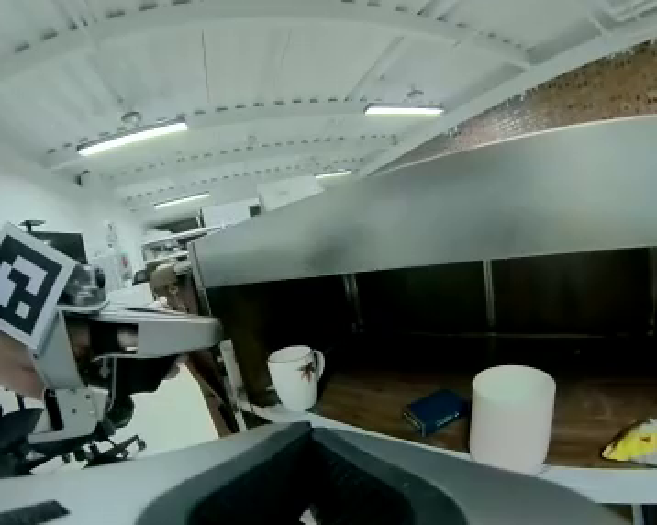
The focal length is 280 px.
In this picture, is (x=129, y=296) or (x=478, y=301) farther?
(x=129, y=296)

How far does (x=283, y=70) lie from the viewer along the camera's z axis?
2.61 m

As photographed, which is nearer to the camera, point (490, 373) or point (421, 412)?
point (490, 373)

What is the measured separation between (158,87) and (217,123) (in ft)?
2.99

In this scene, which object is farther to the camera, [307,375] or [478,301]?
[478,301]

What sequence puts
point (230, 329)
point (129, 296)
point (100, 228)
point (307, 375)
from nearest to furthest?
point (307, 375) → point (230, 329) → point (129, 296) → point (100, 228)

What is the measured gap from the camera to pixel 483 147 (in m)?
0.17

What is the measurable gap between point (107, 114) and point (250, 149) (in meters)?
2.36

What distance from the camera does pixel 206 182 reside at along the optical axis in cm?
475.7

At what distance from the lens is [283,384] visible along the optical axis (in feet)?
1.34

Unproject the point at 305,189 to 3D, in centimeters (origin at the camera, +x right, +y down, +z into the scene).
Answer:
(-3.3, -10.7, 40.5)

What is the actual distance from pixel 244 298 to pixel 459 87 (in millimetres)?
4315

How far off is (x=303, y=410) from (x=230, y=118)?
3589mm

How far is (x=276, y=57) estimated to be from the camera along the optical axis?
2369 mm

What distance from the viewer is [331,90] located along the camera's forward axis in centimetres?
322.4

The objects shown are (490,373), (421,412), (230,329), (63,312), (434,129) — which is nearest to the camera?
(63,312)

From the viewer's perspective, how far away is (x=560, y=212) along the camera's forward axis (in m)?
0.15

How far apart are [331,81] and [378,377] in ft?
11.29

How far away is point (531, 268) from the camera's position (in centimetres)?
50.9

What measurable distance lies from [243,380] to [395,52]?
3331 millimetres

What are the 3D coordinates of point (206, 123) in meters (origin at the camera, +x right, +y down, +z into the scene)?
(-1.456, -1.707, 3.064)

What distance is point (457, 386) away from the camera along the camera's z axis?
0.40 m

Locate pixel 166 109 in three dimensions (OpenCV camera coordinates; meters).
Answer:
(-1.773, -1.743, 2.653)
